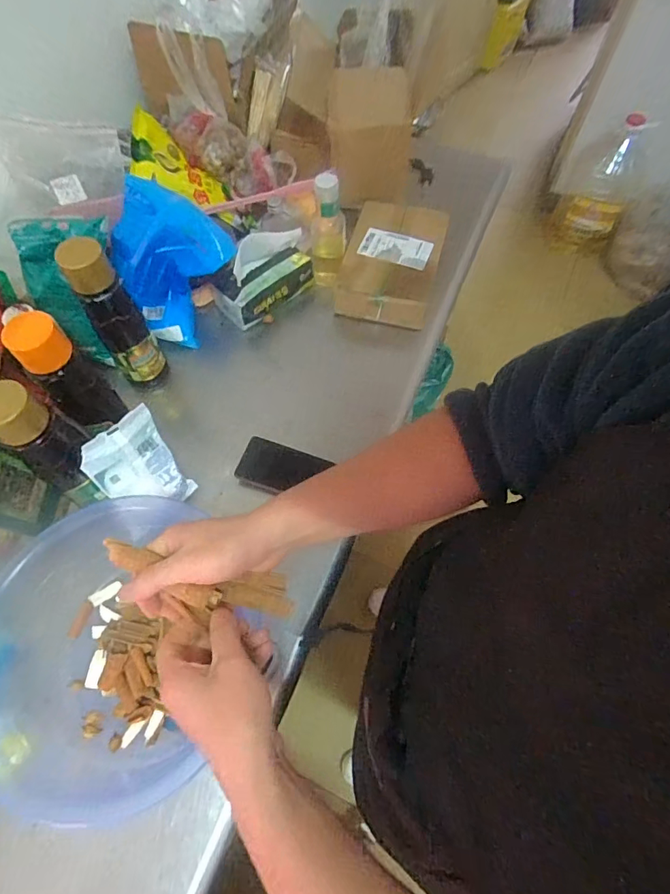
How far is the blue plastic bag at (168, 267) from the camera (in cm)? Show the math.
Edge pixels: (200, 208), (150, 331)
Actual size ≈ 21.2 cm
Size in the image = √((200 − 150)² + (331 − 208)²) = 133 px
Focal length ≈ 480 px
Depth = focal length × actual size ÷ size in the image = 480 × 21.2 ÷ 133 = 76.5 cm
